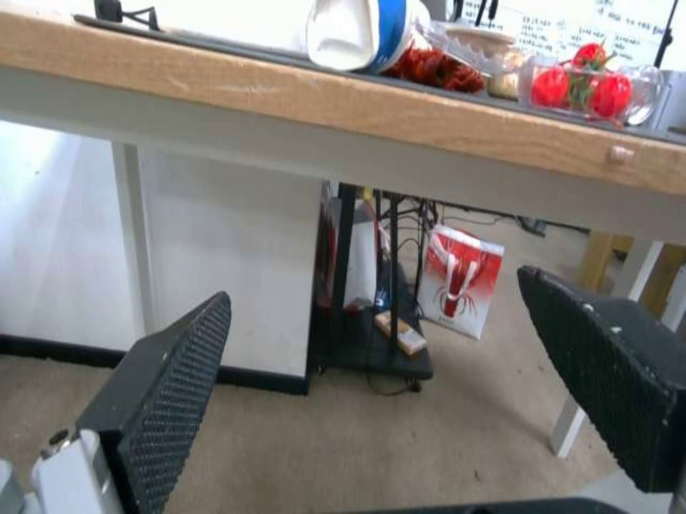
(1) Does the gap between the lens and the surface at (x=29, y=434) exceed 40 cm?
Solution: yes
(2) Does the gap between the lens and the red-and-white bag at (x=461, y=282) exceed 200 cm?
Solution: no
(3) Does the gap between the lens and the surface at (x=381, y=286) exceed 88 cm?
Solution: yes
